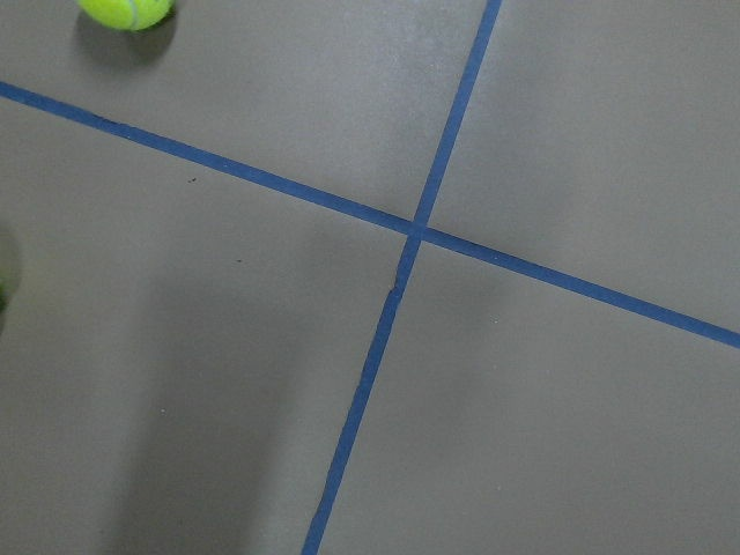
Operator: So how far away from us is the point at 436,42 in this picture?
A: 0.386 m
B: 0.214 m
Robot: A
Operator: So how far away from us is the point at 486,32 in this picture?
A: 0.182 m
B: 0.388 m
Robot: B
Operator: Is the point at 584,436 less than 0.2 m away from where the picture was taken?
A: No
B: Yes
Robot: A
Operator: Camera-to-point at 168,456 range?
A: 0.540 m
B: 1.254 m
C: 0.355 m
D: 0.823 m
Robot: C
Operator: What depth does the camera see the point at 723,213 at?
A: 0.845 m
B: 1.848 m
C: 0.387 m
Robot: C
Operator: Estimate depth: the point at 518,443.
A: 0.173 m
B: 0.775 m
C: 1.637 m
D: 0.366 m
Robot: D
